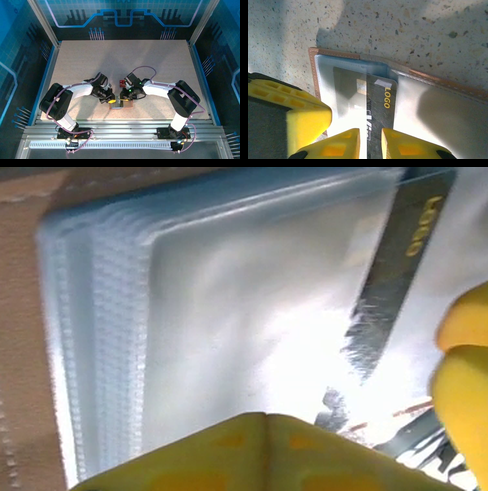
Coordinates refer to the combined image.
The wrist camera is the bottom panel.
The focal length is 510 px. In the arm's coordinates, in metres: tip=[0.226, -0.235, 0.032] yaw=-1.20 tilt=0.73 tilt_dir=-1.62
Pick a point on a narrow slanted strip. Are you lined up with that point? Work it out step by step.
Narrow slanted strip: at (395, 270)
Spot straight below the gripper: (226, 396)
Gap right in the picture ≈ 0.044 m
Gap up in the picture ≈ 0.010 m
Picture right, in the arm's axes = (cos(yaw), sin(yaw)) = (cos(-1.20), sin(-1.20)) = (0.362, -0.932)
Picture up, in the arm's axes = (-sin(yaw), cos(yaw)) = (0.932, 0.362)
Move = gap right × picture right + gap up × picture up = 0.044 × (0.362, -0.932) + 0.010 × (0.932, 0.362) = (0.025, -0.037) m
Target = tip + move = (0.226, -0.235) + (0.025, -0.037) = (0.251, -0.272) m
Distance to move = √(0.025² + (-0.037)²) = 0.045 m
Lined up (within 0.02 m)? 0.045 ≥ 0.02, so no
